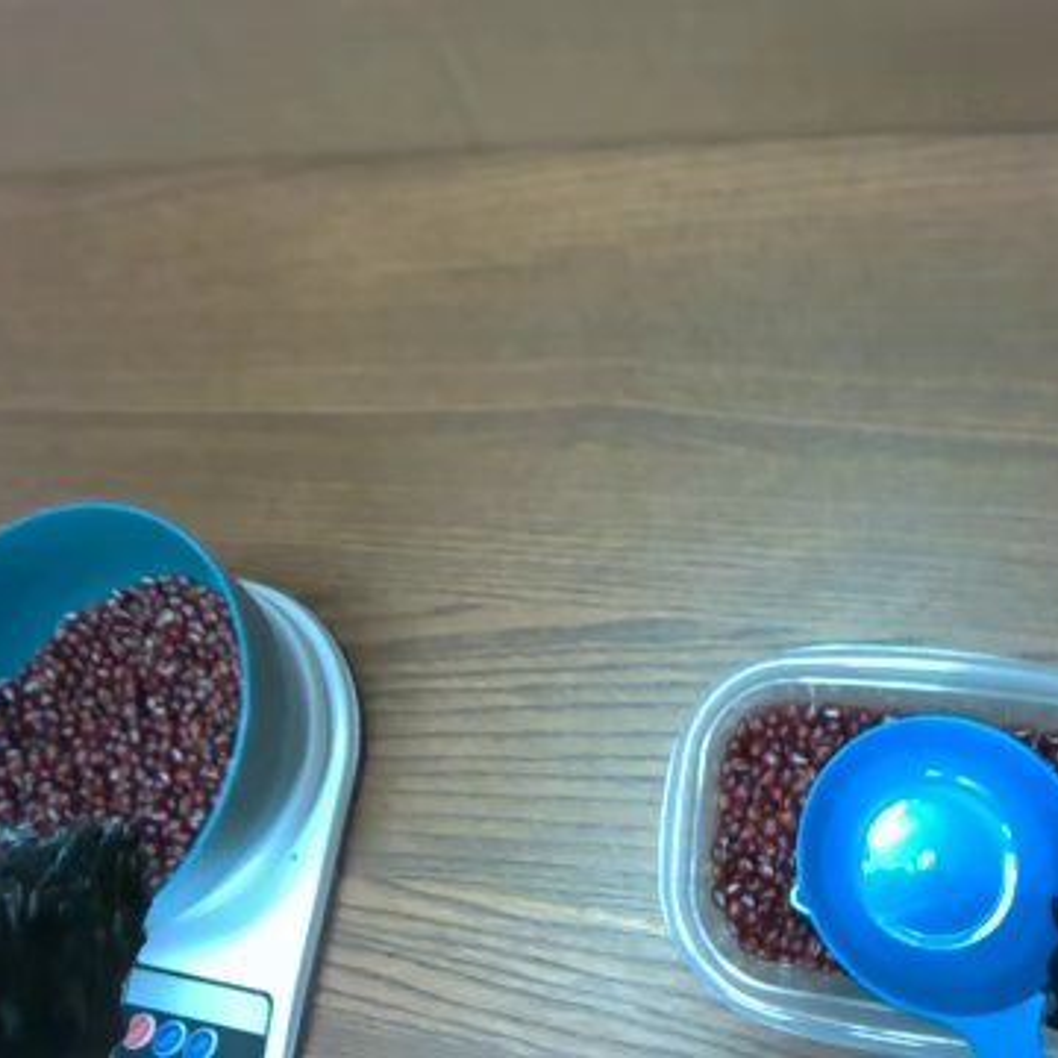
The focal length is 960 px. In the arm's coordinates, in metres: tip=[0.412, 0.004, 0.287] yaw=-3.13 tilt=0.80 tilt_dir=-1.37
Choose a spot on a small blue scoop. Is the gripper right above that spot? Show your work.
Small blue scoop: pixel (947, 827)
Spot straight below the gripper: (754, 879)
Error right in the picture ≈ 0.063 m
Error up in the picture ≈ 0.016 m
Picture right, in the arm's axes = (cos(yaw), sin(yaw)) = (cos(-3.13), sin(-3.13)) = (-1.000, -0.012)
Picture up, in the arm's axes = (-sin(yaw), cos(yaw)) = (0.012, -1.000)
Move = error right × picture right + error up × picture up = 0.063 × (-1.000, -0.012) + 0.016 × (0.012, -1.000) = (-0.063, -0.017) m
Target = tip + move = (0.412, 0.004) + (-0.063, -0.017) = (0.349, -0.013) m
Length of the move = √((-0.063)² + (-0.017)²) = 0.065 m
Lined up (within 0.02 m)? 0.065 ≥ 0.02, so no
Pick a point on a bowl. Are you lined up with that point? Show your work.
Bowl: pixel (1006, 692)
Spot straight below the gripper: (754, 879)
Error right in the picture ≈ 0.084 m
Error up in the picture ≈ 0.057 m
Picture right, in the arm's axes = (cos(yaw), sin(yaw)) = (cos(-3.13), sin(-3.13)) = (-1.000, -0.012)
Picture up, in the arm's axes = (-sin(yaw), cos(yaw)) = (0.012, -1.000)
Move = error right × picture right + error up × picture up = 0.084 × (-1.000, -0.012) + 0.057 × (0.012, -1.000) = (-0.083, -0.058) m
Target = tip + move = (0.412, 0.004) + (-0.083, -0.058) = (0.329, -0.054) m
Length of the move = √((-0.083)² + (-0.058)²) = 0.101 m
Lined up (within 0.02 m)? 0.101 ≥ 0.02, so no
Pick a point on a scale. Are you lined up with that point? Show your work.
Scale: pixel (216, 1003)
Spot straight below the gripper: (754, 879)
Error right in the picture ≈ -0.213 m
Error up in the picture ≈ -0.048 m
Picture right, in the arm's axes = (cos(yaw), sin(yaw)) = (cos(-3.13), sin(-3.13)) = (-1.000, -0.012)
Picture up, in the arm's axes = (-sin(yaw), cos(yaw)) = (0.012, -1.000)
Move = error right × picture right + error up × picture up = -0.213 × (-1.000, -0.012) + (-0.048) × (0.012, -1.000) = (0.212, 0.051) m
Target = tip + move = (0.412, 0.004) + (0.212, 0.051) = (0.624, 0.055) m
Length of the move = √(0.212² + 0.051²) = 0.218 m
Lined up (within 0.02 m)? 0.218 ≥ 0.02, so no
